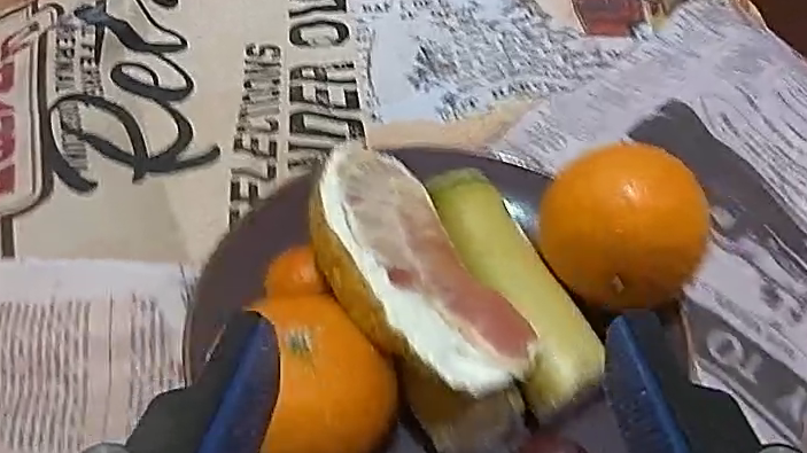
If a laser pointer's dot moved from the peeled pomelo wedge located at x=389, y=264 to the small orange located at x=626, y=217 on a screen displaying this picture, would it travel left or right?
right
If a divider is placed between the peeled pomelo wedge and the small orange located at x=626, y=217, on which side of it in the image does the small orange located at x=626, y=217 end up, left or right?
right
